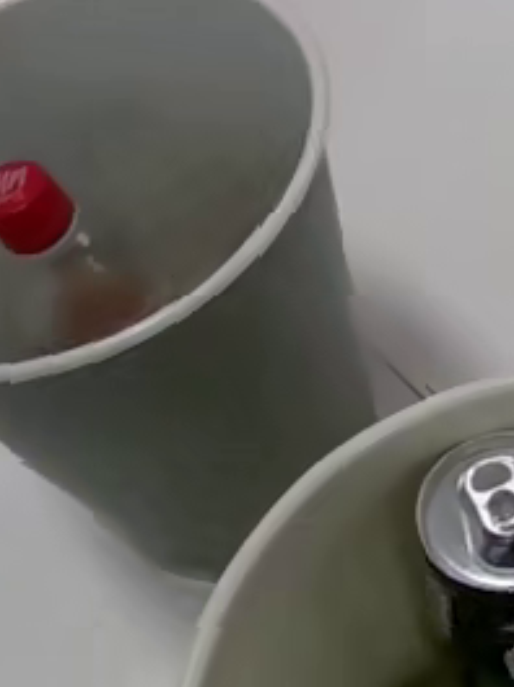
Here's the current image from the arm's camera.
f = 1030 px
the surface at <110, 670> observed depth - 51.5 cm.
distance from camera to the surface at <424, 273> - 60.1 cm.
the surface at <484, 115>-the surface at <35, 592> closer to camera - The surface at <35, 592>.
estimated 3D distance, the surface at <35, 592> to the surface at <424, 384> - 23.9 cm.
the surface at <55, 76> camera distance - 49.1 cm.
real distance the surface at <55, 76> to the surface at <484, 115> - 29.5 cm.
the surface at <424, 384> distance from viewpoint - 55.6 cm.
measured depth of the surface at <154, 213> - 52.1 cm.
